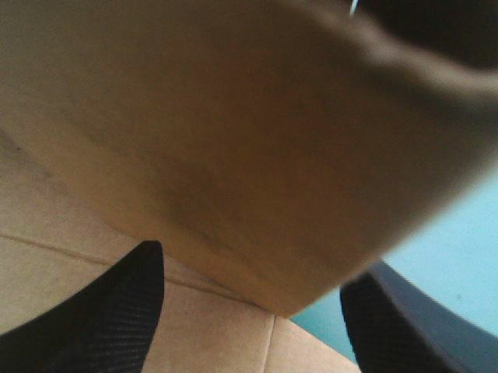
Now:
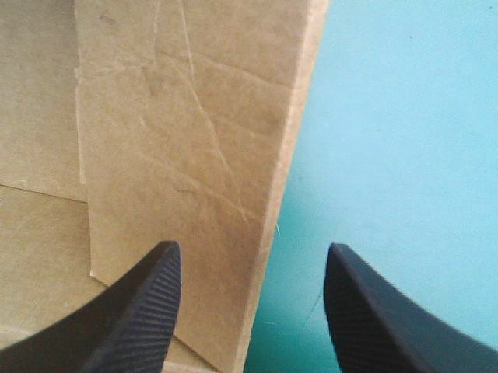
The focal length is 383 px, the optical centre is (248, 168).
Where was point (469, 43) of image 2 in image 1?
out of view
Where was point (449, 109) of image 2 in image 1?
out of view
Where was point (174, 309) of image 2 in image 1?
on the gripper
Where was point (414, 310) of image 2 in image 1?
on the gripper
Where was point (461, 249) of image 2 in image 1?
out of view
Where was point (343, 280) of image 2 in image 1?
on the gripper
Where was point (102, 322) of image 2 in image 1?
on the gripper
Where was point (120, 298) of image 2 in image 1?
on the gripper
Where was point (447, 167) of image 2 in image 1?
out of view
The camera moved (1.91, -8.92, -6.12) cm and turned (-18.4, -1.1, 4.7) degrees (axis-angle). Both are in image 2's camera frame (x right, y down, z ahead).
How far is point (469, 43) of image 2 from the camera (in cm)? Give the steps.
In image 1: out of view, so can't triangulate
Depth by eye ~ 25.1 cm
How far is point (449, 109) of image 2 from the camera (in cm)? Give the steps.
In image 1: out of view, so can't triangulate
Depth by eye ~ 25.2 cm
